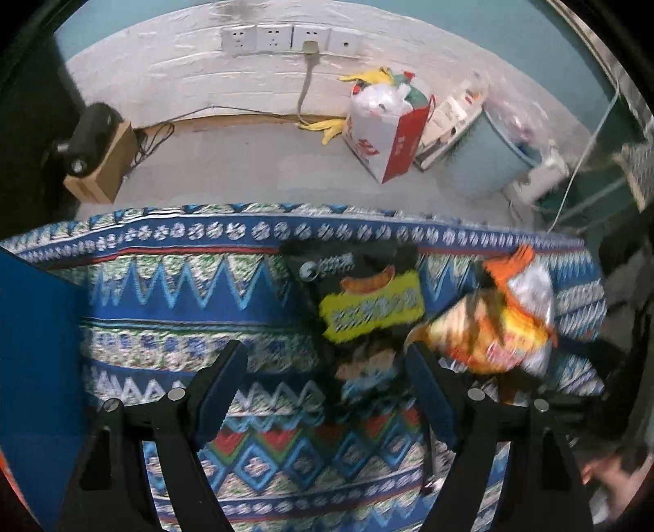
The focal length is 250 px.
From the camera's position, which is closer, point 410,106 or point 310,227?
point 310,227

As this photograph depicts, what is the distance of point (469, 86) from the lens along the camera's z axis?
0.450 meters

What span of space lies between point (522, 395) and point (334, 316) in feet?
0.559

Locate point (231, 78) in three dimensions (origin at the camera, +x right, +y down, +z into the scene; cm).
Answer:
(-24.9, -52.2, 47.7)

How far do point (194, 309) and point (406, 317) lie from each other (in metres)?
0.134

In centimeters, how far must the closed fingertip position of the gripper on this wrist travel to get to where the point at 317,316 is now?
1.6

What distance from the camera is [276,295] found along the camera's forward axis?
162 mm

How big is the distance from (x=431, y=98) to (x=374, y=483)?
679mm

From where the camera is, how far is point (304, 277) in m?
0.142

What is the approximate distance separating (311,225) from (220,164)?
57.8 cm

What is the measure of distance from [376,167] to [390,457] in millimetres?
611

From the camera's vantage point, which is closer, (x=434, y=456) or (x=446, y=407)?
(x=446, y=407)

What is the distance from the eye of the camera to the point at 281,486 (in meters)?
0.132

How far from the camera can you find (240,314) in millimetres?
154

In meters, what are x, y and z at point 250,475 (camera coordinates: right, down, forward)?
(-0.053, 0.139, 0.129)

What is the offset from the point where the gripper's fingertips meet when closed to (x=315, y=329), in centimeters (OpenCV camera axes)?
(-0.6, -0.4, 1.4)

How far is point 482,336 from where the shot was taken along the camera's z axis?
5.48 inches

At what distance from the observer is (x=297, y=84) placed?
531 millimetres

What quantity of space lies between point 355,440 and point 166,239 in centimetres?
19.5

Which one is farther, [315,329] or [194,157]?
[194,157]

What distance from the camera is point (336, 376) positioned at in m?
0.142

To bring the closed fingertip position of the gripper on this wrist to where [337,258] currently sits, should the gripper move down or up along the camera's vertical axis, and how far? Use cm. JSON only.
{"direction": "up", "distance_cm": 4.5}

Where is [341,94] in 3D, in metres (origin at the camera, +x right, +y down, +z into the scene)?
(0.044, -0.507, 0.569)

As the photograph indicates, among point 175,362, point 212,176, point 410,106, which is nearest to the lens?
point 175,362

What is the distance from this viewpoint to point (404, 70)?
452 mm

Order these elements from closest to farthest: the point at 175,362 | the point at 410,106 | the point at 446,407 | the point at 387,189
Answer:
the point at 446,407 → the point at 175,362 → the point at 410,106 → the point at 387,189

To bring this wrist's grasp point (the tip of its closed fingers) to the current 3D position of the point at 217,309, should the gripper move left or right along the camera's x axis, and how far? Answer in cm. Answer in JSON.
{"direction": "left", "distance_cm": 6.9}
